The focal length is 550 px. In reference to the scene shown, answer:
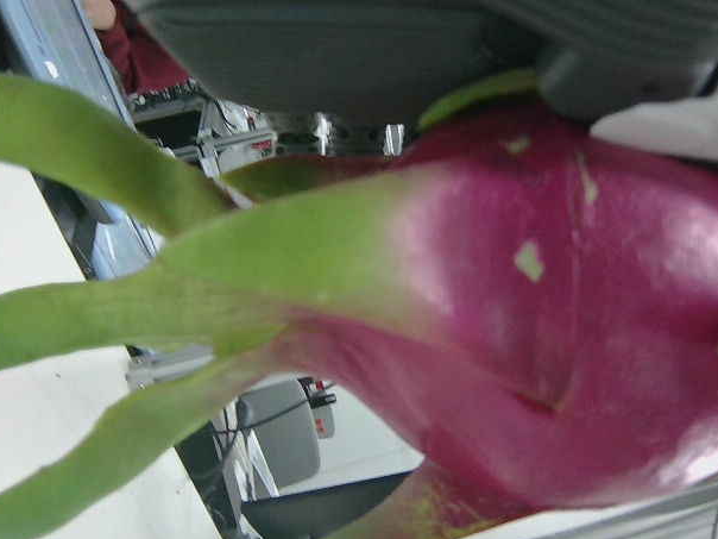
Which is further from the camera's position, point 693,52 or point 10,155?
point 10,155

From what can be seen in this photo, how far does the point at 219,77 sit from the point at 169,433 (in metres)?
0.074

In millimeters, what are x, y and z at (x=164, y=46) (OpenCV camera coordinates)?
(-29, -33, 82)

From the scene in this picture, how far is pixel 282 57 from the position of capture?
79 mm

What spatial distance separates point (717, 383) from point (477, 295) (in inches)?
1.49

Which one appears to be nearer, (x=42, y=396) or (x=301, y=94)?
(x=301, y=94)

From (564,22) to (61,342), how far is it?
10.1cm

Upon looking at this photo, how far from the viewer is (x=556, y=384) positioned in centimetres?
8.0

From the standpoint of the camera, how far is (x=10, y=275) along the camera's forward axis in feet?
1.522

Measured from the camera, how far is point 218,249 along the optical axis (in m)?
0.086

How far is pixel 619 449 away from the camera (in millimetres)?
83

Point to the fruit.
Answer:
(555, 337)

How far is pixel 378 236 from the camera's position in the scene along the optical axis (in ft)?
0.266

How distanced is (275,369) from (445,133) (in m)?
0.056

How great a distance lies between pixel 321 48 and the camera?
0.076 metres

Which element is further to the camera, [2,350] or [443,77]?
[2,350]

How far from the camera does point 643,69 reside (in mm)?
66

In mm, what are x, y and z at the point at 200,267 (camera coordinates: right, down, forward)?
(-25, 0, 86)
